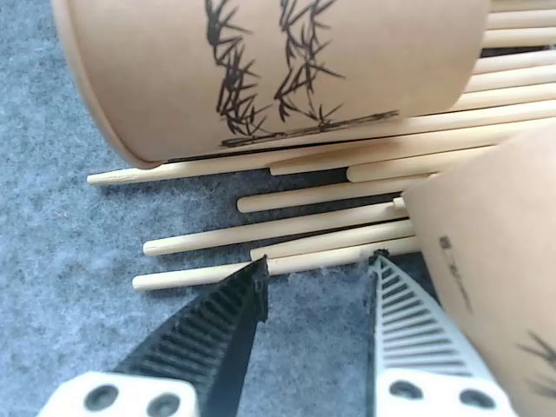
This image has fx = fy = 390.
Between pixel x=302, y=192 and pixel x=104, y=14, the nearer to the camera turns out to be pixel x=104, y=14.
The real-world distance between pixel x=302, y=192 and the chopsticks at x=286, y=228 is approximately 1.4 centimetres.
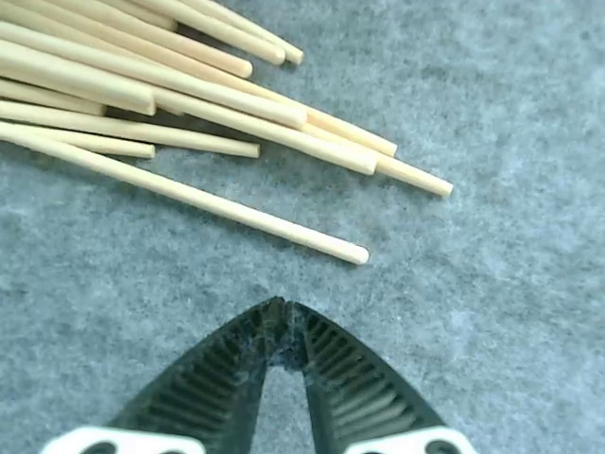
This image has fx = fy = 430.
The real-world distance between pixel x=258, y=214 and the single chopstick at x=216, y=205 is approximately 1.4 centimetres.
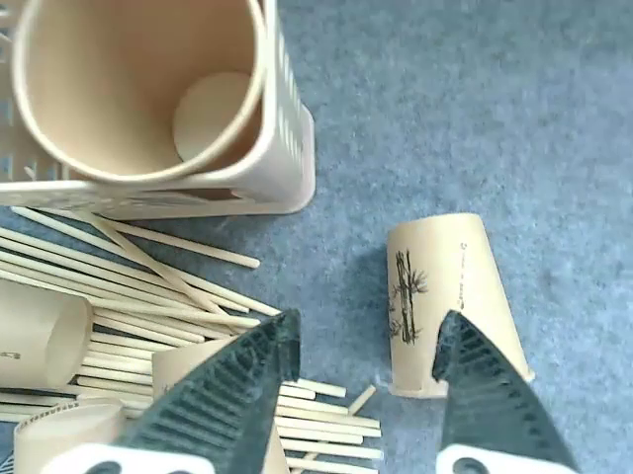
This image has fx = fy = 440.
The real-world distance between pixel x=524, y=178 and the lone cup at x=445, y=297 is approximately 11.0 centimetres.
